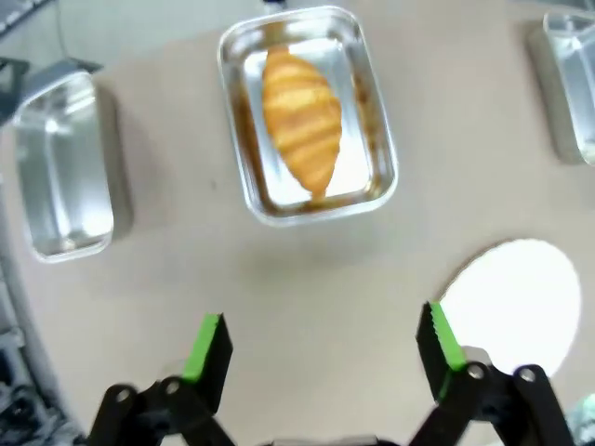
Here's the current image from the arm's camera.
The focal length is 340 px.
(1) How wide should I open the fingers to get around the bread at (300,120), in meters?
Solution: ~0.065 m
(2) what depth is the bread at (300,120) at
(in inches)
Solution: ~10.8 in
